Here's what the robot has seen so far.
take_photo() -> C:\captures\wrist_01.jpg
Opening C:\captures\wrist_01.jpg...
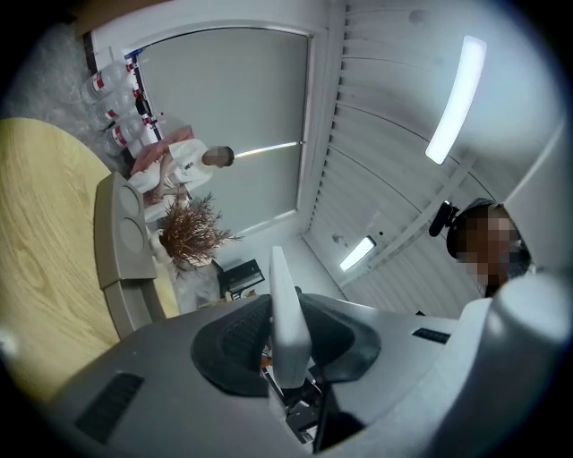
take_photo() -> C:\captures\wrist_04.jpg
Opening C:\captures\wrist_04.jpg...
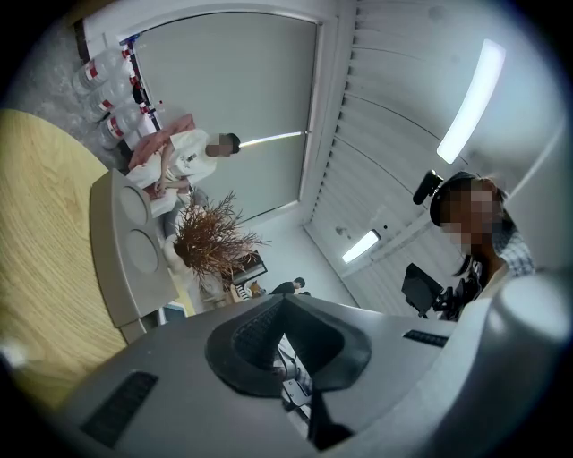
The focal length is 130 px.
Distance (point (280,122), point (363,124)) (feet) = 4.0
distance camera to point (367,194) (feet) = 6.5
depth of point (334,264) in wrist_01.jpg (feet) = 11.5
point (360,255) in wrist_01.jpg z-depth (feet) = 6.5
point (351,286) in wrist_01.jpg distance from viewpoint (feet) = 10.2
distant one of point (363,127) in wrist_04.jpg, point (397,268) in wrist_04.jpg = point (397,268) in wrist_04.jpg
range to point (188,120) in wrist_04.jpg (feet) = 3.4
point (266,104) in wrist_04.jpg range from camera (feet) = 4.7
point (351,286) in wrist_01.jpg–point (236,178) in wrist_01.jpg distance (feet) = 11.7
